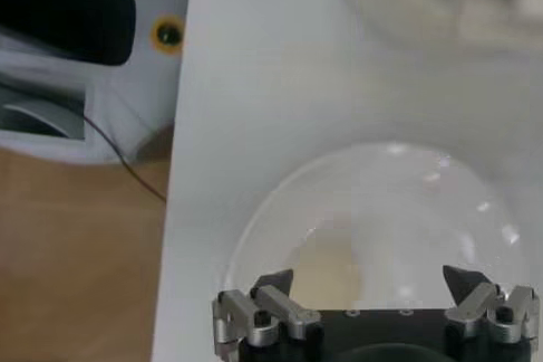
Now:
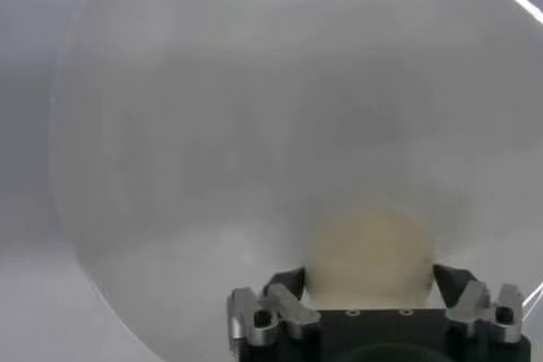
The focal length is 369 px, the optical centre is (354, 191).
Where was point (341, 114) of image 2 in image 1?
[381, 274]
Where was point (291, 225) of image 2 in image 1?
hidden
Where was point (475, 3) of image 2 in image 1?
[469, 224]
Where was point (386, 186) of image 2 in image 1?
hidden
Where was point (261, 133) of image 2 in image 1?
[334, 277]
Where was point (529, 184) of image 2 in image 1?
hidden
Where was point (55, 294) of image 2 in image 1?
[201, 346]
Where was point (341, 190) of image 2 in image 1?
hidden
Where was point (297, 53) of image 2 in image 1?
[364, 236]
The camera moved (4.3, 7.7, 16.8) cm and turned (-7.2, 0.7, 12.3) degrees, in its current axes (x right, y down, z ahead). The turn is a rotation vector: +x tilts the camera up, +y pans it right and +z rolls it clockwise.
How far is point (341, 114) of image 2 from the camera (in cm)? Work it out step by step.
Match in image 1: (381, 274)
Lens distortion: small
Without the rotation = (381, 274) rotated by (7.2, -0.7, -12.3) degrees = (388, 220)
Shift in y = 220 - 114 = 106 px
Pixels from centre = 220 - 191 = 29 px
Depth = (focal length * move down - pixels from centre * move ahead) / shift = (369 * 7.7 - 29 * 16.8) / 106 = (2841.3 - 487.2) / 106 = 2354.1 / 106 = 22.2 cm
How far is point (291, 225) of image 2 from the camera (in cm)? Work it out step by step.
Match in image 1: hidden, so can't triangulate
Depth by eye ≈ 22.0 cm
